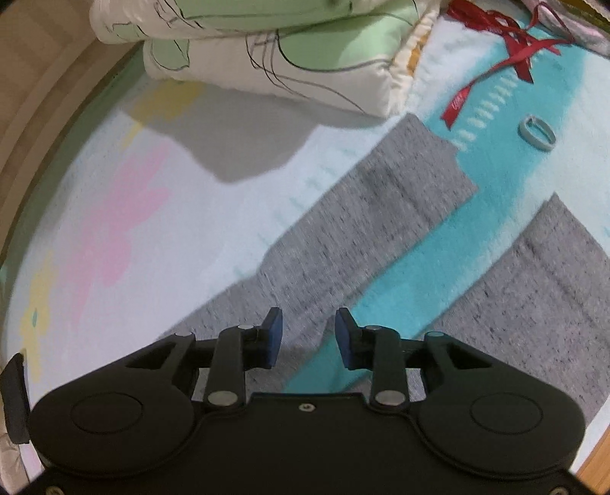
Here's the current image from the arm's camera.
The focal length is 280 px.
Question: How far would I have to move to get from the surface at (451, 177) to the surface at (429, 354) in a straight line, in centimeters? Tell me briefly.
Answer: The distance separating the surface at (451, 177) and the surface at (429, 354) is roughly 14.7 cm.

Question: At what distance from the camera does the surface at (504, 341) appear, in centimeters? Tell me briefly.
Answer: In camera coordinates, the surface at (504, 341) has a depth of 12.5 cm.

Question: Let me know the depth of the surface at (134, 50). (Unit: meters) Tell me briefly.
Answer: From the viewpoint of this photo, the surface at (134, 50) is 0.663 m away.

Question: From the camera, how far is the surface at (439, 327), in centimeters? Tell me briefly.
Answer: In camera coordinates, the surface at (439, 327) has a depth of 14.7 cm.

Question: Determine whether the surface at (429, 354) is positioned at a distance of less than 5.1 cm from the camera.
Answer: No.

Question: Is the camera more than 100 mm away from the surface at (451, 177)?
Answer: Yes.

